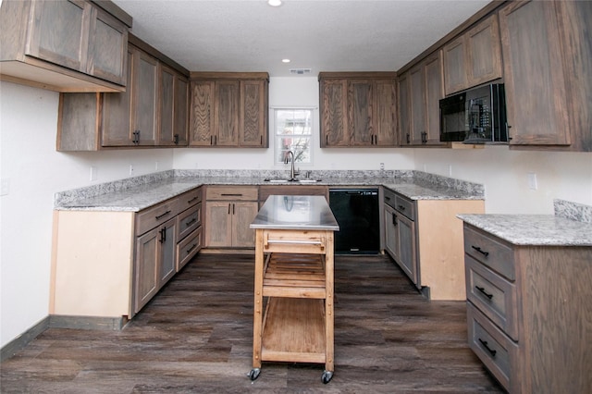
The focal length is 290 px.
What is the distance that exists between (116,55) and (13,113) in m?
0.79

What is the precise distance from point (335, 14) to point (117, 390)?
9.98ft

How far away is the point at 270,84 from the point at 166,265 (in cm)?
303

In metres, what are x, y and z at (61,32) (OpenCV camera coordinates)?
(-1.41, -0.99, 1.76)

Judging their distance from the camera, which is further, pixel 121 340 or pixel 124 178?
pixel 124 178

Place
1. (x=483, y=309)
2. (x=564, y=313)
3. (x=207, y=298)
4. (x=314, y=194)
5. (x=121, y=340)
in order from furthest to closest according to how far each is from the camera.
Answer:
(x=314, y=194) → (x=207, y=298) → (x=121, y=340) → (x=483, y=309) → (x=564, y=313)

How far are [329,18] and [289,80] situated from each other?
80.5 inches

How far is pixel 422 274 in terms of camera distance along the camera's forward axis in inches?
110

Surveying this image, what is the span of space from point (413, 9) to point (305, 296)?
93.8 inches

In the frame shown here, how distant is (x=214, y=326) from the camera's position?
228 cm

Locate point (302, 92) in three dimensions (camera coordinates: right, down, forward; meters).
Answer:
(0.11, -1.62, 4.53)

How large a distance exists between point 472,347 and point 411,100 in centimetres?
286

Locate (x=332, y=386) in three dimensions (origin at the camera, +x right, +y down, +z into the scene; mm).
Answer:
(210, 1085, 1681)

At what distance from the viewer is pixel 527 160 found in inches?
87.5

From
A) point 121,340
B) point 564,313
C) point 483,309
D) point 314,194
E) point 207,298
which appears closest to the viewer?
point 564,313

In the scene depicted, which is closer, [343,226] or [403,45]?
[403,45]

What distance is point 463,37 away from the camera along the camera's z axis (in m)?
2.54

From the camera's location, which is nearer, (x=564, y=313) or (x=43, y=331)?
(x=564, y=313)

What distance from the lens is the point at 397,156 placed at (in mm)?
4562

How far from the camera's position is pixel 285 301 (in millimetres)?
2334

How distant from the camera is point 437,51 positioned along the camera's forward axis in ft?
9.78

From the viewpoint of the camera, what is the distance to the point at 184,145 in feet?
13.3

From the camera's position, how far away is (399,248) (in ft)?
11.1
